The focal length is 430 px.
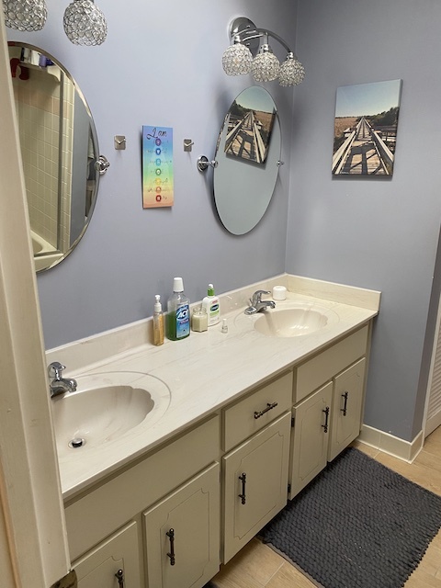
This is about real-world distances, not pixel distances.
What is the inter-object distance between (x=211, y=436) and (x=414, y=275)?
1233 mm

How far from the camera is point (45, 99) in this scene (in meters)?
1.25

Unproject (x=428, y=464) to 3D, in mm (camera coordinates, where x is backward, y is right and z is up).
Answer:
(-2137, 1032, -846)

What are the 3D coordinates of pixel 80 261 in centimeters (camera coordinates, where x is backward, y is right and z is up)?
(-141, -46, 11)

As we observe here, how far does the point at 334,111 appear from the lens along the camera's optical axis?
6.72 feet

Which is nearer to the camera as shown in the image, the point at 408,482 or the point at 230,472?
the point at 230,472

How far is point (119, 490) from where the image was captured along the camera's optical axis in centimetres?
105

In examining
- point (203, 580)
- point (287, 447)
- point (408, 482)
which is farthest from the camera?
point (408, 482)

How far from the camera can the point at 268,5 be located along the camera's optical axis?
6.24 feet

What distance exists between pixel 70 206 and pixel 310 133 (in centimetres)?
133

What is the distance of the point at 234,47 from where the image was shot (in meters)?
1.58

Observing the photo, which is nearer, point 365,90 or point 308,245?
point 365,90

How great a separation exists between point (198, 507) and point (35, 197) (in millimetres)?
1049

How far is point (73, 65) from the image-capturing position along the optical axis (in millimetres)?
1283

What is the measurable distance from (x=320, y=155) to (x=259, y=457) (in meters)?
1.46

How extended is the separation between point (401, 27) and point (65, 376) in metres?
1.92

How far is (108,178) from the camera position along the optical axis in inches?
56.5

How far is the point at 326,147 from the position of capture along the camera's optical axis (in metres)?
2.12

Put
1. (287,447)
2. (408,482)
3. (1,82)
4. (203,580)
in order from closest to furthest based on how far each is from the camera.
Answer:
(1,82)
(203,580)
(287,447)
(408,482)

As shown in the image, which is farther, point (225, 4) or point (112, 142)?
point (225, 4)

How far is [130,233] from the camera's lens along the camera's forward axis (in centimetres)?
154

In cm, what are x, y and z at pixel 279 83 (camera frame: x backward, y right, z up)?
(-191, 26, 94)

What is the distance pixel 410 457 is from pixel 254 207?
1.46m
